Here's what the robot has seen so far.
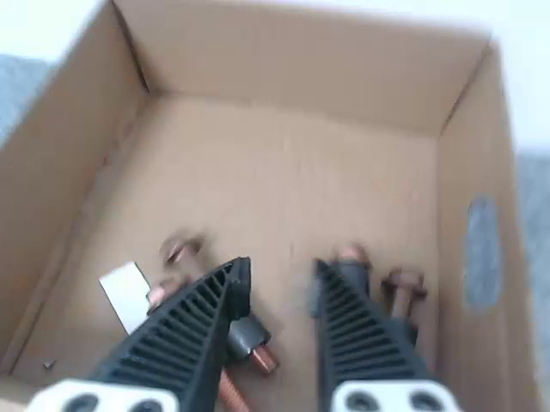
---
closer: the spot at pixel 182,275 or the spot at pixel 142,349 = the spot at pixel 142,349
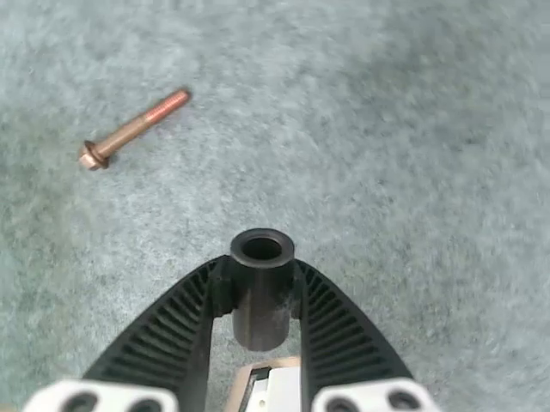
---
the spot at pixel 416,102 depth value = 23 cm
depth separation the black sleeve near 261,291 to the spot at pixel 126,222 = 14 cm
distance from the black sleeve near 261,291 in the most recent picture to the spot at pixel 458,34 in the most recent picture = 20 cm
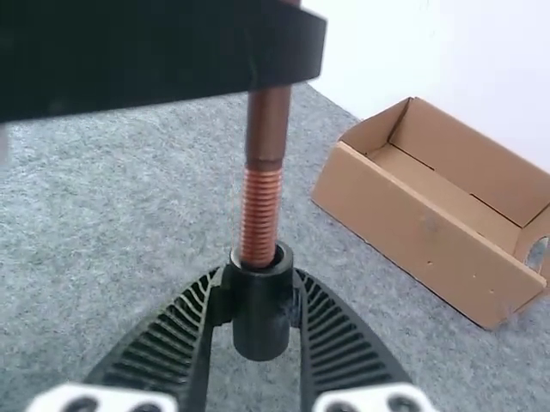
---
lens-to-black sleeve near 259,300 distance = 12 cm
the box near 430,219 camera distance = 30 cm
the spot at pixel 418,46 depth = 45 cm
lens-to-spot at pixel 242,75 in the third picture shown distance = 8 cm
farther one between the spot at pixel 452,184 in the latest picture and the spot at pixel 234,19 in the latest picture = the spot at pixel 452,184 in the latest picture
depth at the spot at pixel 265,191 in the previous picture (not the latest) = 25 cm
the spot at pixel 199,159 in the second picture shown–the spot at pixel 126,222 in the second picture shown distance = 6 cm
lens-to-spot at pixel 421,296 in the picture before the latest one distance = 25 cm
